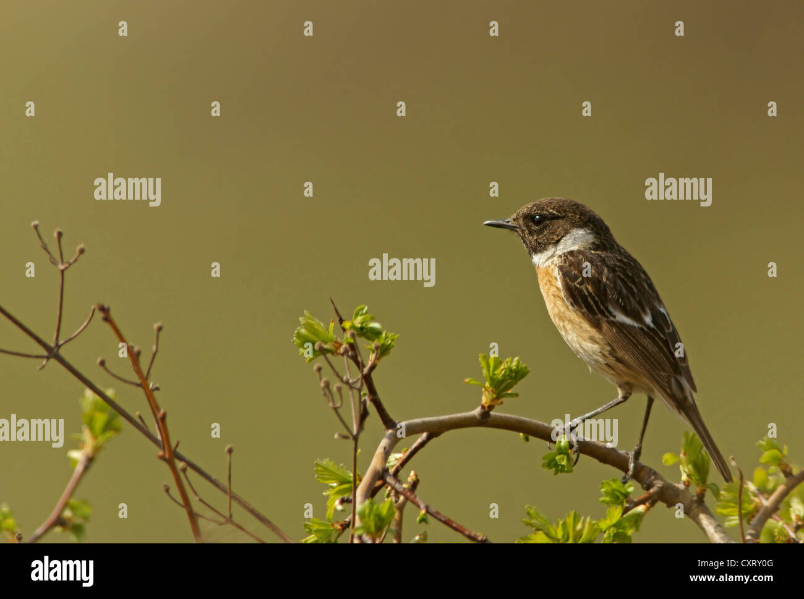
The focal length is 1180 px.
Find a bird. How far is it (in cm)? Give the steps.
Position in the image: (608, 311)
Endpoints: (534, 203), (727, 480)
Size in the image = √((727 - 534)² + (480 - 203)²) = 338 px
Physical size ≈ 11.9 cm
Depth = focal length × physical size / size in the image = 1180 × 11.9 / 338 = 41.5 cm
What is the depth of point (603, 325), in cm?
41.2
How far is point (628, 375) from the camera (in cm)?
40.5
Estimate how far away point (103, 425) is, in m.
0.210
